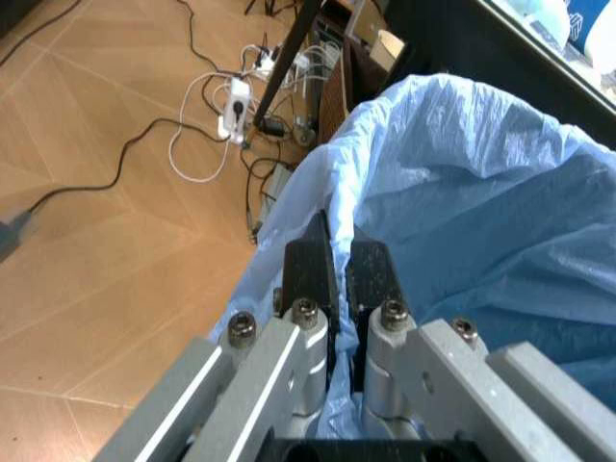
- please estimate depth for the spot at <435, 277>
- Looks like 25.2 cm.
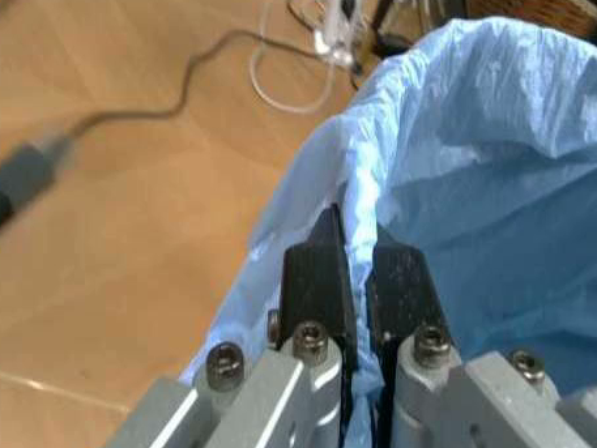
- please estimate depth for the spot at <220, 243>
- Looks like 66.1 cm.
